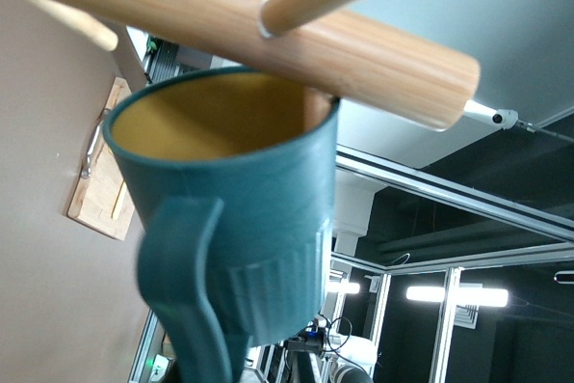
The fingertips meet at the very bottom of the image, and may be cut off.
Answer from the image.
Sideways adjustment for the handle seen at (181, 228)? (Unit: centimeters) Positive means left. -> +1.4
how much to move the arm left or right and up or down so it lines up with the cup seen at (228, 173)
(Unit: centimeters) Count left and up as positive. -> +0.1, +8.2
Quick one: in the hand's frame, is the handle seen at (181, 228) up or down from the tool line, and how far? (Unit: centimeters) Use signs: + is up. -> +6.7
